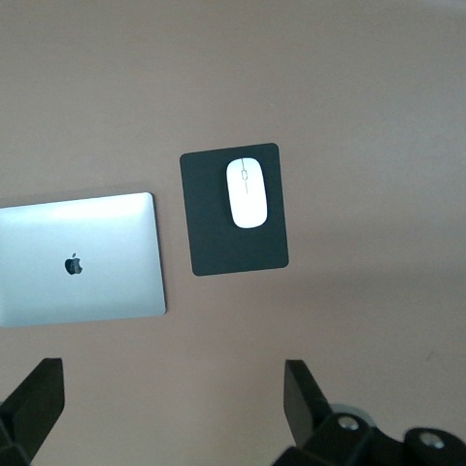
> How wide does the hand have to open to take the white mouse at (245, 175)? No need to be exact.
56 millimetres
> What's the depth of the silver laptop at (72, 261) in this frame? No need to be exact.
650 millimetres
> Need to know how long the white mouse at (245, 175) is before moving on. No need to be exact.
113 millimetres
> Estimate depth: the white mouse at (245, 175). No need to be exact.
605 millimetres
